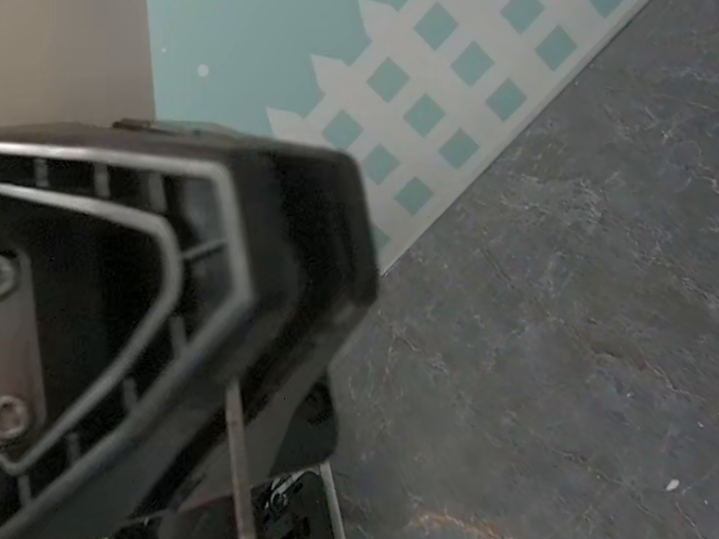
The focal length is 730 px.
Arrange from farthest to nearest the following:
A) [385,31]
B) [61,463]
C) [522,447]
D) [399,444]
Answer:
[385,31], [399,444], [522,447], [61,463]

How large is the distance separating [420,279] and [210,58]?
0.830ft

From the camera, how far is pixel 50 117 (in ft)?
0.476

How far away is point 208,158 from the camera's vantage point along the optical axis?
69mm

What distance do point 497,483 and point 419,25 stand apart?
14.57 inches

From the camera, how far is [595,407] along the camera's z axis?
43.8 cm

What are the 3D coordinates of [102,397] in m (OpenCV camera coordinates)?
(-0.031, 0.014, 0.085)

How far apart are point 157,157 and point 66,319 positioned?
4.8 cm

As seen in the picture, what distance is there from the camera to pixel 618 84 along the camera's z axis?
0.568 meters

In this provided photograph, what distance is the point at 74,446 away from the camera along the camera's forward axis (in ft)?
0.294

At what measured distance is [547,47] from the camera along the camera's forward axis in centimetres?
67.8

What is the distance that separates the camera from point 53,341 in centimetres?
11.1

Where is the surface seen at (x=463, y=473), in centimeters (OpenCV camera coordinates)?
(6.1, 11.7, 48.2)

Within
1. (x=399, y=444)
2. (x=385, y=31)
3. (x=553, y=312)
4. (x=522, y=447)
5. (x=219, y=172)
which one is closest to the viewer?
(x=219, y=172)

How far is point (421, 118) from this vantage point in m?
0.687

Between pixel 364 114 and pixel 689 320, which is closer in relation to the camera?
pixel 689 320

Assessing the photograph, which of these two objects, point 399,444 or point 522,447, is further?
point 399,444

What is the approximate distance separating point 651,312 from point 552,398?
0.073 metres

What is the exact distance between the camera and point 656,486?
390 mm

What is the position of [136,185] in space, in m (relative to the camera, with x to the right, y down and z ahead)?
(-0.027, -0.009, 0.083)

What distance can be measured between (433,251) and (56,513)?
542 millimetres
